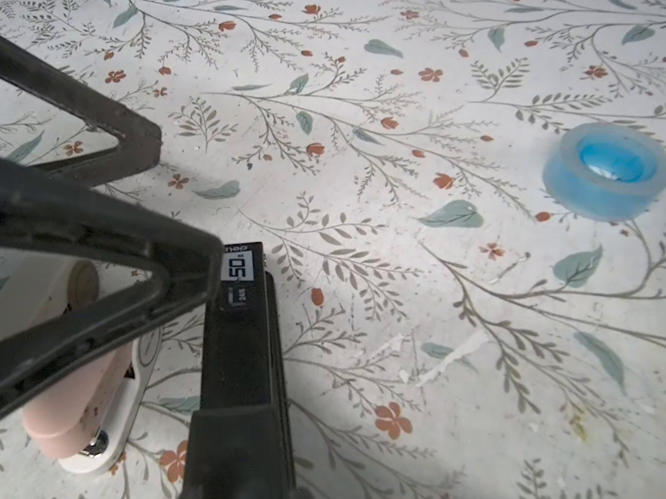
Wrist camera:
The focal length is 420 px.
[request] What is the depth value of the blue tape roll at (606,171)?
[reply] ~26.3 cm
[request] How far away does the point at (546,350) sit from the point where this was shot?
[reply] ~20.3 cm
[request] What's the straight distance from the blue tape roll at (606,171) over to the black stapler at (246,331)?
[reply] ~22.2 cm
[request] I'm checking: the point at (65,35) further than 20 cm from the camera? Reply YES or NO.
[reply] YES
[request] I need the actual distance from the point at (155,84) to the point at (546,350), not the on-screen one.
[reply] ~29.4 cm
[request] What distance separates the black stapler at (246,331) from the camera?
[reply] ~14.1 cm
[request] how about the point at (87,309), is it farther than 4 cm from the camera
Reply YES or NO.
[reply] YES
